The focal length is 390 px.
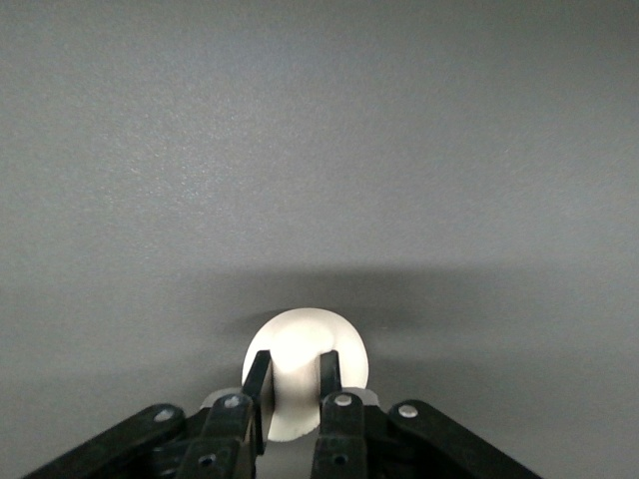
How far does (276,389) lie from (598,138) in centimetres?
20.2

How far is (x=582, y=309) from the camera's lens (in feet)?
0.664

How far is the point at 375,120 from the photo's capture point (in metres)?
0.189

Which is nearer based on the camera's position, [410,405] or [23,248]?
[410,405]

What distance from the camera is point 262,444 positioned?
13.1 centimetres

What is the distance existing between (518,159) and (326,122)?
0.326ft

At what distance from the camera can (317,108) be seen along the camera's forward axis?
187mm

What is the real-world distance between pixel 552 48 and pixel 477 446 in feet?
0.644

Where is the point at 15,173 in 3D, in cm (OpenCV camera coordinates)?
(-14.1, -3.3, 17.7)

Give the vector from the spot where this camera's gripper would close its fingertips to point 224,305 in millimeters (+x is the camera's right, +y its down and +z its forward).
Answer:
(-37, -32, 23)

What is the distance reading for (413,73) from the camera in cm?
19.0

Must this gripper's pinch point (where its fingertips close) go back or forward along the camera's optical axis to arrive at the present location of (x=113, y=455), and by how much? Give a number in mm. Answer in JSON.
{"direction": "back", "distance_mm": 69}

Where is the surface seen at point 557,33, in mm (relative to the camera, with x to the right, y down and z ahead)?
(119, -107, 195)

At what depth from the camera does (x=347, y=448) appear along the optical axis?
0.091 meters

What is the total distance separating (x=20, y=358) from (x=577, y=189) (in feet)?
0.942

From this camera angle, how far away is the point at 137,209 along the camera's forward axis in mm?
182

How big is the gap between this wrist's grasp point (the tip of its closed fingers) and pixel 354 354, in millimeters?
29

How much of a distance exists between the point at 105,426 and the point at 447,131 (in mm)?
221

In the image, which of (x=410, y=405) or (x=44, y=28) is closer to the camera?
(x=410, y=405)

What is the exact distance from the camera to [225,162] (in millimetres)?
184

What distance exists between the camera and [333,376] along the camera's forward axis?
13.7 centimetres

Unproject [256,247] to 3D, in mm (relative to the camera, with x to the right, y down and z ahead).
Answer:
(-32, 2, 187)

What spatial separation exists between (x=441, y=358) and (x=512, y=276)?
0.056 meters

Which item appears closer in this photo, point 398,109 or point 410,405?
point 410,405

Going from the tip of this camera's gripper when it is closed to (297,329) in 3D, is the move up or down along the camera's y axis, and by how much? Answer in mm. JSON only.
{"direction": "up", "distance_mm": 26}
